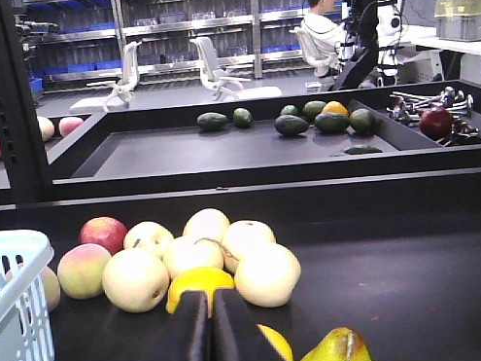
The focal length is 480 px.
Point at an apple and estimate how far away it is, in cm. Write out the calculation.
Location: (135, 277)
Edges: (119, 307), (150, 253)
Apparent span = √((150 - 119)² + (307 - 253)²) = 62 px
Physical span ≈ 7.8 cm
Distance from the camera = focal length · physical span / apparent span = 480 · 7.8 / 62 = 60.4 cm
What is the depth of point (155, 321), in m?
0.618
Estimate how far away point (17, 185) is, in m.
0.873
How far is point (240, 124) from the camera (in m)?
1.532
